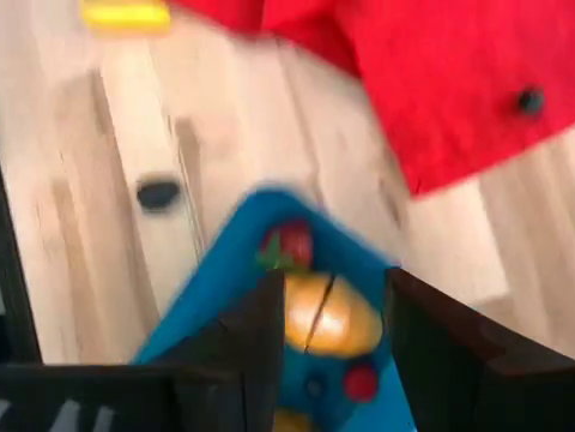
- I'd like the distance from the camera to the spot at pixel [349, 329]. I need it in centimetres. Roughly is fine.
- 21cm
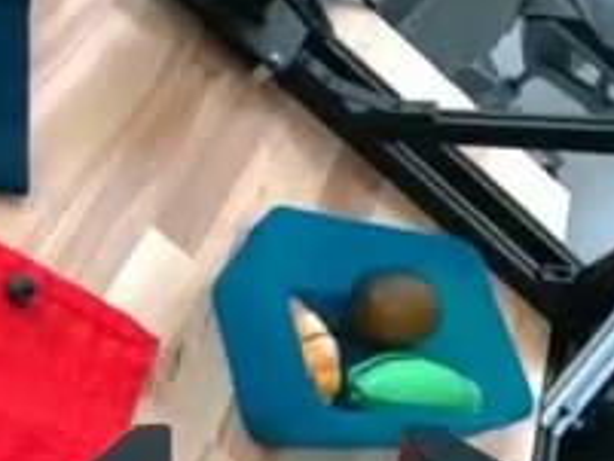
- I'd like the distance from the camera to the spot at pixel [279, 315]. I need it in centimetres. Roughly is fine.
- 53cm
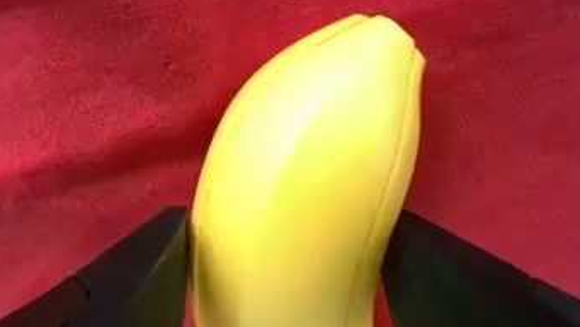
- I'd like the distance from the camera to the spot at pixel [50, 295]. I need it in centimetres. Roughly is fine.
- 7cm
